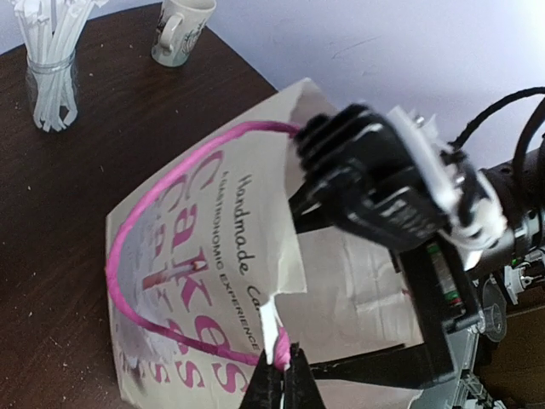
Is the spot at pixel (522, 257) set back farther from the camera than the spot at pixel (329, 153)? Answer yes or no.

Yes.

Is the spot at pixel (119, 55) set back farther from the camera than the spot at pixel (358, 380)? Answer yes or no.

Yes.

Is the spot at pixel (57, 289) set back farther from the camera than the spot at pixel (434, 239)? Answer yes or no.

Yes.

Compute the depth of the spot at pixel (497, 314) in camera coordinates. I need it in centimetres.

Close to 63.3 centimetres.

